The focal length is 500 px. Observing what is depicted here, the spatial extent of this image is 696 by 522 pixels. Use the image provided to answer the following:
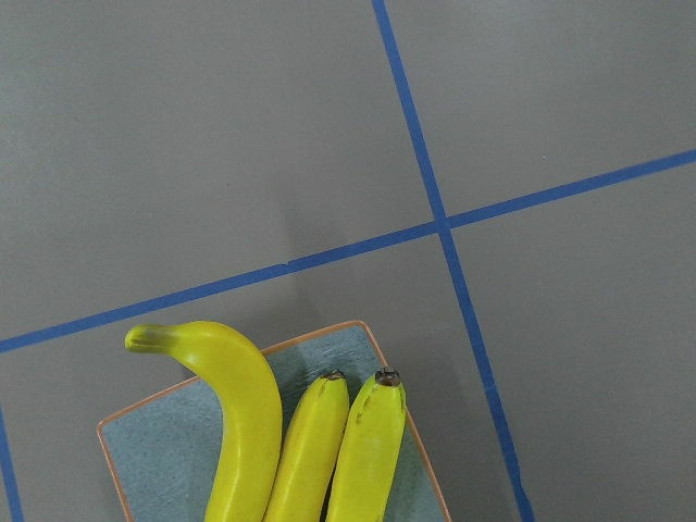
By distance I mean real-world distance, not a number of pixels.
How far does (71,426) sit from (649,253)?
19.72 inches

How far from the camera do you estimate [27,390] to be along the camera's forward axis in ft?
1.403

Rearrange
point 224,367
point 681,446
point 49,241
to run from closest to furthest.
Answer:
point 224,367, point 681,446, point 49,241

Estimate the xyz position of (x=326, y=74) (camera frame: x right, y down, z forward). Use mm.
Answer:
(-18, -163, 435)

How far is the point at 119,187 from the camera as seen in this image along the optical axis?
1.431 feet

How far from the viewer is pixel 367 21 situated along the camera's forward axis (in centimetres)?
43.7

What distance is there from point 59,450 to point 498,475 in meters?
0.364

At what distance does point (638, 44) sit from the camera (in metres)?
0.424

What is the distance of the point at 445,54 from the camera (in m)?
0.431

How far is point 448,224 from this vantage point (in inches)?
16.57

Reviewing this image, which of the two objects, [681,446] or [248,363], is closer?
[248,363]

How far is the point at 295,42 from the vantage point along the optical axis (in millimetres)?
438

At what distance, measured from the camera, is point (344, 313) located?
419 millimetres

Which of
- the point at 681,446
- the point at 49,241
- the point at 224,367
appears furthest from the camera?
the point at 49,241

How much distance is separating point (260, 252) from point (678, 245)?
344 mm

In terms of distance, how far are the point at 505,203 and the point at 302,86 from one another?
0.653ft

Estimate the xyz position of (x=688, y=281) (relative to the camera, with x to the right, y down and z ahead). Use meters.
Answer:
(0.277, 0.015, 0.408)

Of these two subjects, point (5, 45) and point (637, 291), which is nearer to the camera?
point (637, 291)

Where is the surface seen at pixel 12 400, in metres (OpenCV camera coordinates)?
(-0.285, 0.117, 0.427)

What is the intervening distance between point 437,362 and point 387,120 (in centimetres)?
20.8

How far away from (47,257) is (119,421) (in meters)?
0.171

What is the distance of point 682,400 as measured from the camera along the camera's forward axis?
40.1 centimetres
